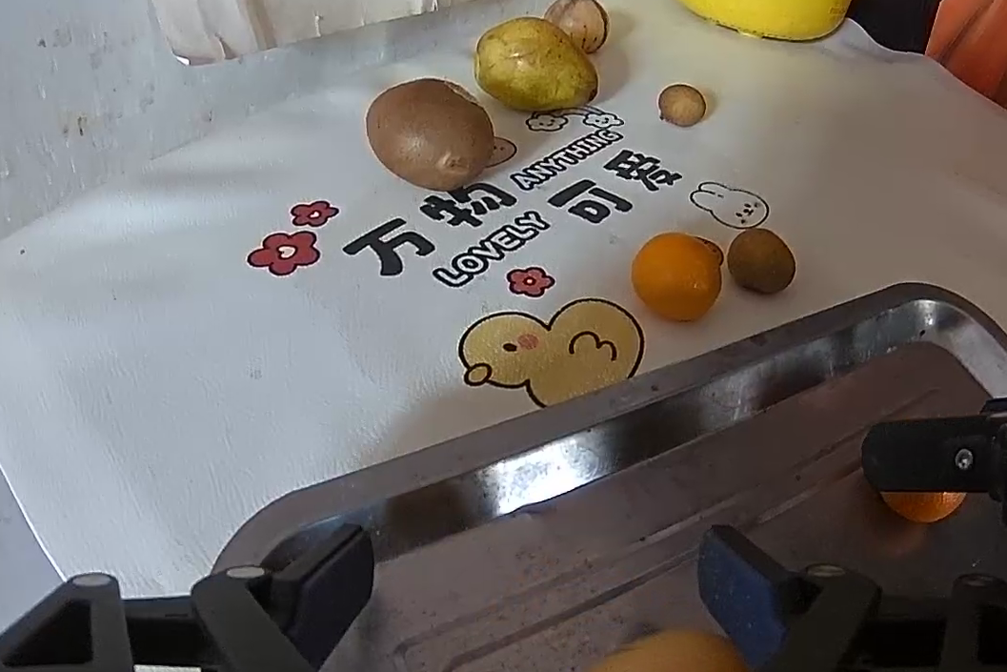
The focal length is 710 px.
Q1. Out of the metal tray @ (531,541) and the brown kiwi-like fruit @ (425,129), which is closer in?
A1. The metal tray

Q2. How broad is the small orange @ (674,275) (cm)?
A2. 3.6 centimeters

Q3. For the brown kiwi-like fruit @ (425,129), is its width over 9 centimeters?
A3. No

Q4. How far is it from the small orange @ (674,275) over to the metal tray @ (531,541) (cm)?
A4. 12.1 centimeters

